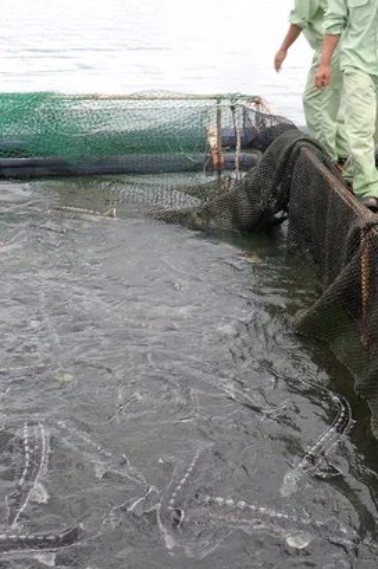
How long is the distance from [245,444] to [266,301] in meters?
1.68

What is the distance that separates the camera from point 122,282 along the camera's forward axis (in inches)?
227

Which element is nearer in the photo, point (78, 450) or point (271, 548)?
point (271, 548)

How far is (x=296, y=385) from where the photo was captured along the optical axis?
176 inches

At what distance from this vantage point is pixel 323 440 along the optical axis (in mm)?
3980

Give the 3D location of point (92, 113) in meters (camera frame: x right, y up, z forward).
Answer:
(-0.98, 1.74, 7.60)

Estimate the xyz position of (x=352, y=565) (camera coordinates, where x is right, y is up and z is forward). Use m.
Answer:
(0.69, -1.18, 3.24)

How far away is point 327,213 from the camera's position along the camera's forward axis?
5.09m

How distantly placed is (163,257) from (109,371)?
180 centimetres

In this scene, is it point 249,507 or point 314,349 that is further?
point 314,349

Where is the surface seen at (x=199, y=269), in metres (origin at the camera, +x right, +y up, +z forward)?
(0.08, 0.12, 6.00)

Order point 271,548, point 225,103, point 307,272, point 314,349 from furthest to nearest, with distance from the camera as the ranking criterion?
point 225,103 → point 307,272 → point 314,349 → point 271,548

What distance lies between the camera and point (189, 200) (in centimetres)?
749

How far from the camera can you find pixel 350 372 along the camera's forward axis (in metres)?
4.51

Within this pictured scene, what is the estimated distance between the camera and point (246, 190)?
6.32m

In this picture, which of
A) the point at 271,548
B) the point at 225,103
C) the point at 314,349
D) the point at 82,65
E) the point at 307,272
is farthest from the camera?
the point at 82,65

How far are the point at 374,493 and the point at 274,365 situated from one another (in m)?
1.20

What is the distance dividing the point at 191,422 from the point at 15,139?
15.9 ft

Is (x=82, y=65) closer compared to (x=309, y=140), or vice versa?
(x=309, y=140)

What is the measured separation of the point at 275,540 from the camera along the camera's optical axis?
338 centimetres

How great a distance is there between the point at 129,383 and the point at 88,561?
1322 millimetres

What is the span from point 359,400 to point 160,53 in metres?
15.7

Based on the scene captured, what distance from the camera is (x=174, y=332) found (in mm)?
5037
